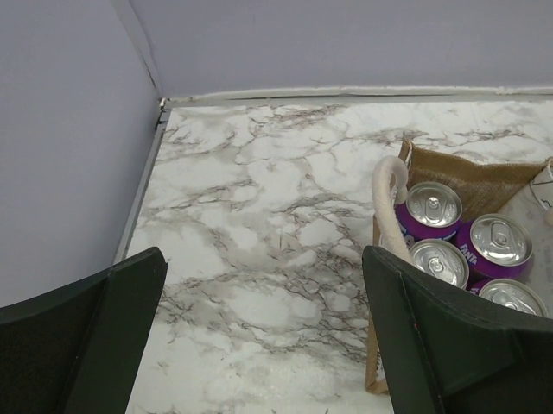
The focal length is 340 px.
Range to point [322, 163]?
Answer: Around 51.9 centimeters.
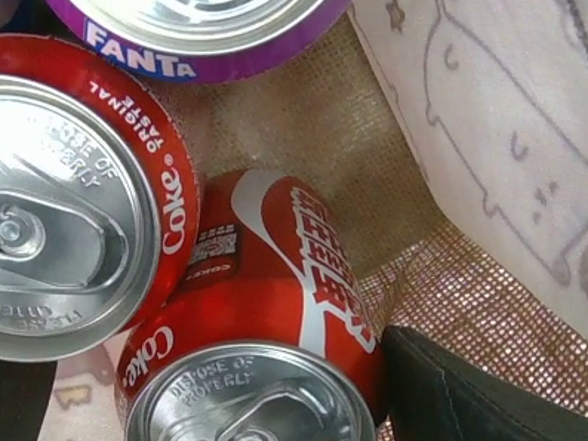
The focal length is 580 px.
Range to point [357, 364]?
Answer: Around 11.7 centimeters.
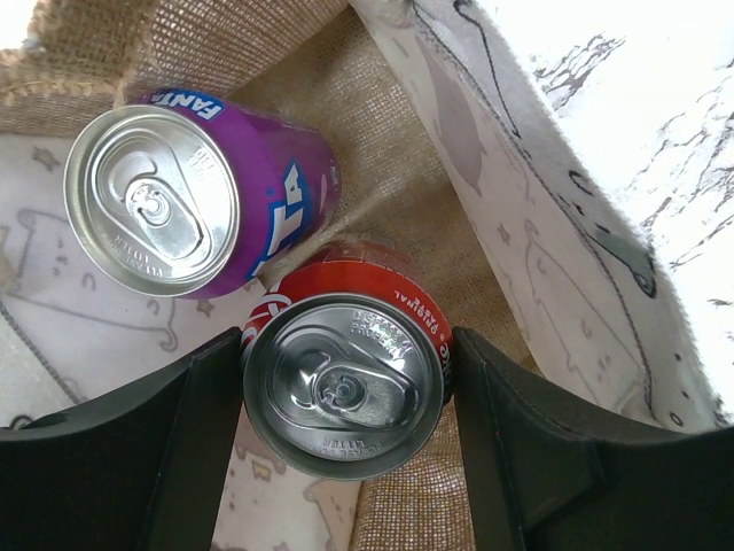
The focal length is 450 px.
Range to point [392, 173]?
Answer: Around 22.7 centimeters.
